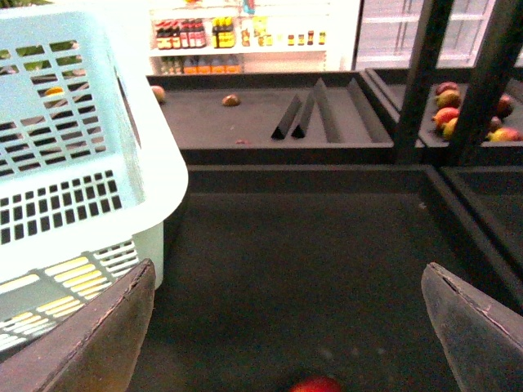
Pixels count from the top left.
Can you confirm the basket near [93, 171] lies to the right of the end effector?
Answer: no
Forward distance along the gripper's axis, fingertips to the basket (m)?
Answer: 0.306
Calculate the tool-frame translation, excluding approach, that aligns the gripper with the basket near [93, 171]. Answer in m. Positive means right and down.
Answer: -0.227, 0.108
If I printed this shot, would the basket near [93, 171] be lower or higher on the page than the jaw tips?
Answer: higher
